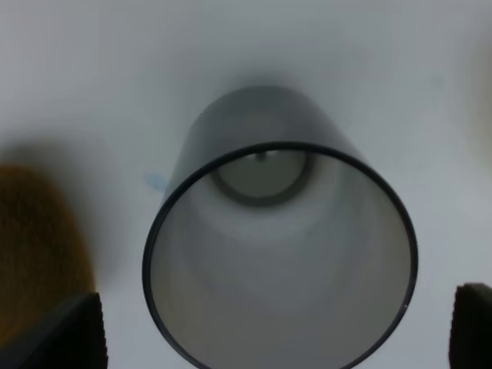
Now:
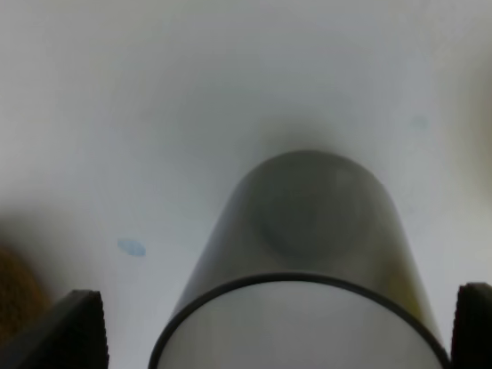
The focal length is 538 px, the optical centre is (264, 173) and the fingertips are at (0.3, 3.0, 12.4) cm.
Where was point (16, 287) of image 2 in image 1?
[52, 205]
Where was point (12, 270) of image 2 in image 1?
[47, 190]
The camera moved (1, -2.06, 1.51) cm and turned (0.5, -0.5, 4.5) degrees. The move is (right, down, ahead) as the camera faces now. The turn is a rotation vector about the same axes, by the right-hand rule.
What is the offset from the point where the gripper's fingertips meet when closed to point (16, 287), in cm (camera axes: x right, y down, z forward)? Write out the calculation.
Match in image 1: (52, 205)
Lens distortion: small
With the camera's turn undone = (52, 205) rotated by (-0.5, 0.5, -4.5) degrees = (61, 226)
Disparity in y = 226 − 287 = -61 px
Pixels from centre = 226 − 173 = 53 px
Depth = (focal length × move down − pixels from centre × move ahead) ÷ disparity = (538 × (-2.06) − 53 × 1.51) ÷ (-61) = (-1108.28 − 80.03) ÷ (-61) = -1188.31 ÷ (-61) = 19.5 cm
Right of the camera = (x − centre x) × depth ÷ focal length = (16 − 264) × 19.5 ÷ 538 = -9.0 cm
Down from the camera = (y − centre y) × depth ÷ focal length = (287 − 173) × 19.5 ÷ 538 = 4.1 cm
Offset = (right, down, depth) − fingertips = (-9.0, 4.1, 19.5) − (0.3, 3.0, 12.4) = (-9.3, 1.1, 7.1) cm
Between the fingers? no
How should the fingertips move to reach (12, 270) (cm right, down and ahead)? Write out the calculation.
Match in image 1: (47, 190)
Lens distortion: small
With the camera's turn undone = (47, 190) rotated by (-0.5, 0.5, -4.5) degrees = (55, 211)
Disparity in y = 211 − 270 = -59 px
Pixels from centre = 211 − 173 = 38 px
Depth = (focal length × move down − pixels from centre × move ahead) ÷ disparity = (538 × (-2.06) − 38 × 1.51) ÷ (-59) = (-1108.28 − 57.38) ÷ (-59) = -1165.66 ÷ (-59) = 19.8 cm
Right of the camera = (x − centre x) × depth ÷ focal length = (12 − 264) × 19.8 ÷ 538 = -9.3 cm
Down from the camera = (y − centre y) × depth ÷ focal length = (270 − 173) × 19.8 ÷ 538 = 3.6 cm
Offset = (right, down, depth) − fingertips = (-9.3, 3.6, 19.8) − (0.3, 3.0, 12.4) = (-9.6, 0.6, 7.4) cm
Between the fingers? no
